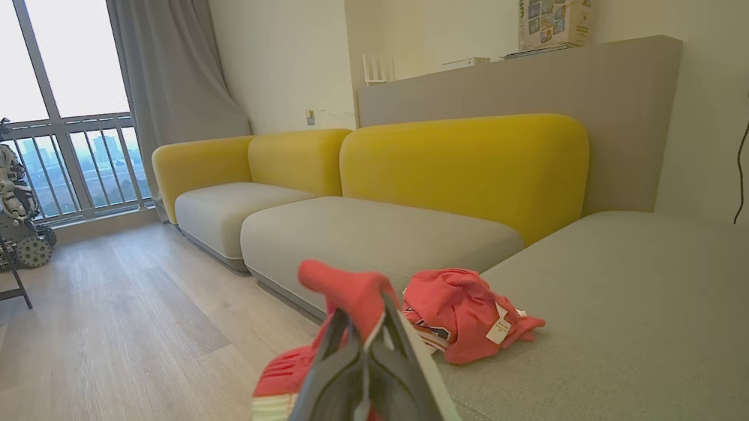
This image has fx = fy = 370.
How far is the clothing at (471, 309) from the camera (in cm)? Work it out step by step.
Real size: about 11.8 cm
Edges: (442, 351), (489, 286)
Size in the image = sqrt((489 - 442)^2 + (351 - 286)^2) = 80 px
Depth = focal length * real size / size in the image = 370 * 11.8 / 80 = 54.6 cm
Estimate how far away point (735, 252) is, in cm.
78.8
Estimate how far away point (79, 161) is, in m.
2.988
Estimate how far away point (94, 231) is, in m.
2.923
